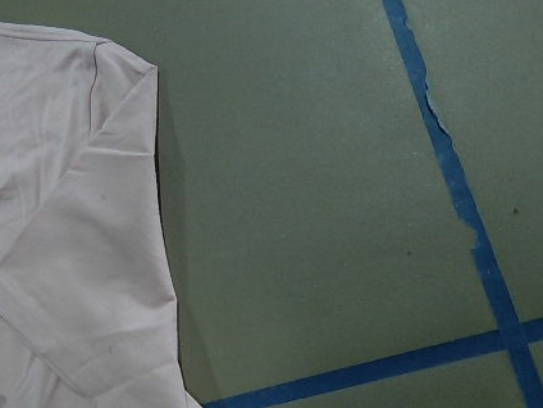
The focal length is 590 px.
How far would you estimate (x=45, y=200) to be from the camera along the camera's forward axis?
371 mm

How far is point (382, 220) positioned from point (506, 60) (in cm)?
10.5

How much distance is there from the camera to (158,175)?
1.174ft

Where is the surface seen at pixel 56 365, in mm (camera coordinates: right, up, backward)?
(-128, -96, -341)

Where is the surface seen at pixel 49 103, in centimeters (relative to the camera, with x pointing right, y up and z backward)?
(-14.8, 6.7, -38.8)

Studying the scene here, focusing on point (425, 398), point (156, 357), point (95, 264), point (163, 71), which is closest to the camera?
point (425, 398)

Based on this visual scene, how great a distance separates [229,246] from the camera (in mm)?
336

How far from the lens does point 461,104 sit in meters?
0.324

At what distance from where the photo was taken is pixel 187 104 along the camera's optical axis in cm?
36.4

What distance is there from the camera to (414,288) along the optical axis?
30.8 centimetres

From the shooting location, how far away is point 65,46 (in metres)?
0.394

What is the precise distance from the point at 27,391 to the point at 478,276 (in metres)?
0.265

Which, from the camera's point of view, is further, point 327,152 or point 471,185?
point 327,152

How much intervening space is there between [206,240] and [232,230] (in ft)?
0.054

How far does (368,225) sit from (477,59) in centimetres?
10.5

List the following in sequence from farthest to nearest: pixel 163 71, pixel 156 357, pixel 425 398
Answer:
pixel 163 71, pixel 156 357, pixel 425 398

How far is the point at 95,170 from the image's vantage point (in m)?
0.361

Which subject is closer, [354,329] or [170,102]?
[354,329]

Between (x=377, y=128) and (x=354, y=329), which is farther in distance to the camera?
(x=377, y=128)

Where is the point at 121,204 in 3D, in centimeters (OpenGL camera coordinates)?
(-9.1, 0.0, -35.2)

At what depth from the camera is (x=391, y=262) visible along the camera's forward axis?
1.029ft

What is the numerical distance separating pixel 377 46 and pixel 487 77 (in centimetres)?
6.1

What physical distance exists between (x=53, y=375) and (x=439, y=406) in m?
0.219
